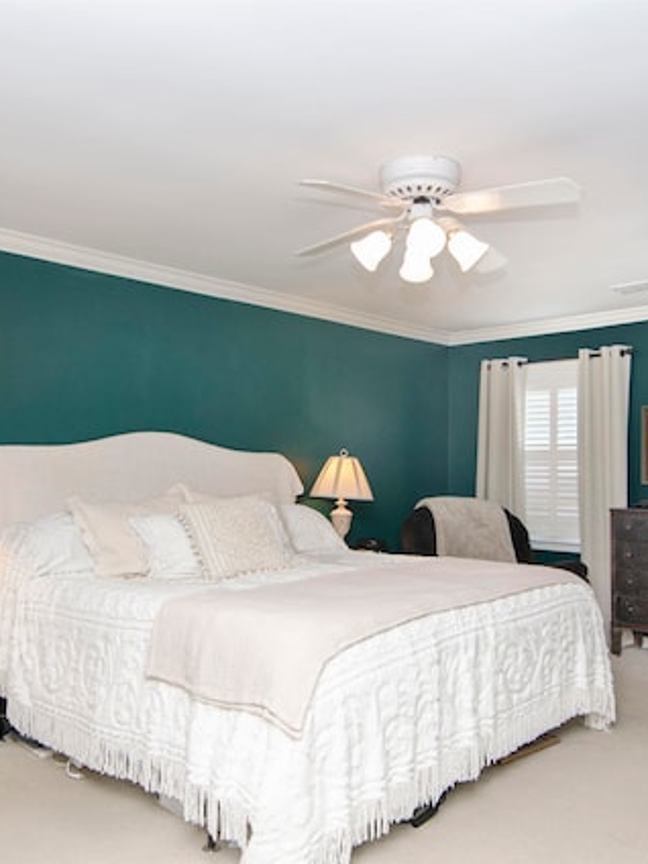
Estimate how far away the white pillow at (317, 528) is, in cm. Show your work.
Opposite edges: (278, 507), (347, 548)
True span ≈ 46.0 cm
Span in pixels = sqrt((347 - 278)^2 + (548 - 507)^2) = 80 px
Focal length ≈ 840 px
Distance from the camera = focal length * true span / span in pixels = 840 * 46.0 / 80 = 483.0 cm
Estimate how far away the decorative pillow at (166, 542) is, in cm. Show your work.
Opposite edges: (156, 513), (177, 579)
True span ≈ 31.4 cm
Span in pixels = sqrt((177 - 156)^2 + (579 - 513)^2) = 69 px
Distance from the camera = focal length * true span / span in pixels = 840 * 31.4 / 69 = 382.3 cm
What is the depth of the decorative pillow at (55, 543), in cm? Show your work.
Opposite edges: (17, 556), (91, 556)
True span ≈ 33.3 cm
Span in pixels = 91 - 17 = 74 px
Distance from the camera = focal length * true span / span in pixels = 840 * 33.3 / 74 = 378.0 cm
